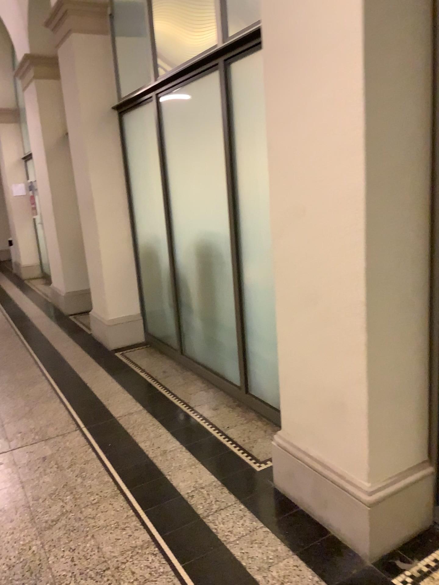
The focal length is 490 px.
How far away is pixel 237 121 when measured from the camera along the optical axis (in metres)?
2.80

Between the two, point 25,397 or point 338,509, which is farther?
point 25,397

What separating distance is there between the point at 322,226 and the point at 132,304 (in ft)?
10.5

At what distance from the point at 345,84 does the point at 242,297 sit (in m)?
1.65

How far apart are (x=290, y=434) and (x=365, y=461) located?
453mm

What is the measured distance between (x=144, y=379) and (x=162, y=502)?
1.61 m

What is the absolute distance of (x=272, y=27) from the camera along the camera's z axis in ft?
6.19

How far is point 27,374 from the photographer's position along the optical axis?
4.09 meters

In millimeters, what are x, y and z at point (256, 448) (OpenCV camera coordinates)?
(209, 901, 2709)

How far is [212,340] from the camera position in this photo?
351cm

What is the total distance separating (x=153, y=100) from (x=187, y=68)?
0.67 meters

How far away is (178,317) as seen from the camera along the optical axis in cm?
404

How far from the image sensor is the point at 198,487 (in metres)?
2.39

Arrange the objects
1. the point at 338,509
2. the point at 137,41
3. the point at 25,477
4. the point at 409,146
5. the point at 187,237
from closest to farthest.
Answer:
the point at 409,146, the point at 338,509, the point at 25,477, the point at 187,237, the point at 137,41

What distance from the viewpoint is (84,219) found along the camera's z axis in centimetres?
446

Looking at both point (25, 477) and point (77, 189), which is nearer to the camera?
point (25, 477)

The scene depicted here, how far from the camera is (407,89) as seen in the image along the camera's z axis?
1679mm

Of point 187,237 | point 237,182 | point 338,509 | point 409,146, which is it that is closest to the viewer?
point 409,146

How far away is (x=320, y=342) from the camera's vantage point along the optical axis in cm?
195

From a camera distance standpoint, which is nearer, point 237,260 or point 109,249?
point 237,260

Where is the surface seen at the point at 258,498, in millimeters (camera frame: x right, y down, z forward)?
(186, 990, 2271)

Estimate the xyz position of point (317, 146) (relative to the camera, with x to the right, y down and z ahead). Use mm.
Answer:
(360, -507, 1763)

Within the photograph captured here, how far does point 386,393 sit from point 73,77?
3726mm
